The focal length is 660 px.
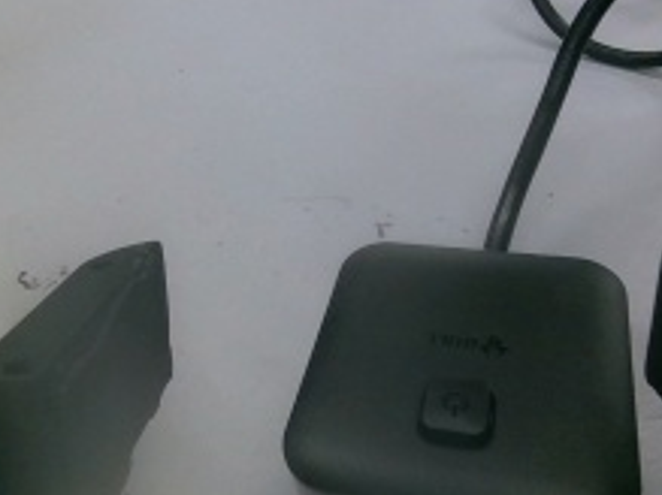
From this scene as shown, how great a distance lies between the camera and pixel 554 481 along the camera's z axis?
103 millimetres

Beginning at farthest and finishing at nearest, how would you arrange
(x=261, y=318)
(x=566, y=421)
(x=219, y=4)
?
(x=219, y=4) → (x=261, y=318) → (x=566, y=421)

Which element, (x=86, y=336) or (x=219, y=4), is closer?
(x=86, y=336)

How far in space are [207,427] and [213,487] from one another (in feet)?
0.06

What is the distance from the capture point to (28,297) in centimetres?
23.4

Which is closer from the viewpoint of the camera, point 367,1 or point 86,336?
point 86,336

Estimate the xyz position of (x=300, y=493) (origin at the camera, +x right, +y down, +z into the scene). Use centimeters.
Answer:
(-0.5, 4.4, 11.8)

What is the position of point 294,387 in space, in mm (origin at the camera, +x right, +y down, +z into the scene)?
(-10, 40, 191)

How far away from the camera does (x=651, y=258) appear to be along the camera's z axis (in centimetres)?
20.7

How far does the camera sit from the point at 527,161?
0.19m

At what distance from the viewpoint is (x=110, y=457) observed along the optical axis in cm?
8.2

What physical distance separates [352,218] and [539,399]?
0.14m

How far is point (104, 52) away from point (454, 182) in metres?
0.22

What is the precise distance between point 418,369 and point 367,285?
0.02 meters

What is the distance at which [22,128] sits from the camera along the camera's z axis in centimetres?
31.8

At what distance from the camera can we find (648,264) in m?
0.20

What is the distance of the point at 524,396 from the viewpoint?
0.374 ft

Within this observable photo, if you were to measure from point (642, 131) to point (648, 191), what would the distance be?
0.120ft

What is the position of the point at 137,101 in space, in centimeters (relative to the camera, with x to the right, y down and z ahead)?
(-9.4, -7.2, 32.2)

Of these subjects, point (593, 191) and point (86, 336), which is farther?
point (593, 191)

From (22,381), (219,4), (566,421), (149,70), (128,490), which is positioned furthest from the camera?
(219,4)

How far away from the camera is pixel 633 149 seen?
9.67 inches

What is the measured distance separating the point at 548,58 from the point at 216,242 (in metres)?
0.18
